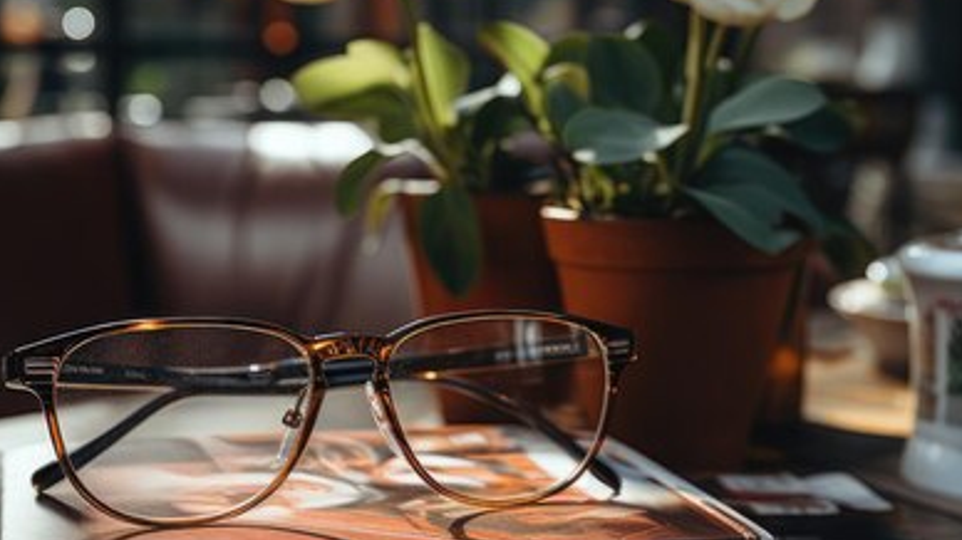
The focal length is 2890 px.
> How much distance separates the camera from the spot at (688, 350)? Answer in cm. Just the number.
110.9
> What's the camera's distance to the spot at (938, 323)? Answer in cm. Just the number.
113.2
> How far is the terracotta flower pot at (680, 328) from where the picture was taken? Answer in cm. Just the number.
110.3
> Find the depth of the spot at (710, 204). Answer in cm. Just the number.
106.9
> how far is the terracotta flower pot at (680, 328) from the spot at (710, 204) in real life
Answer in cm. Just the number.
5.7
> Quick sanity check: the spot at (521, 50) more than 81 cm out from the camera?
yes
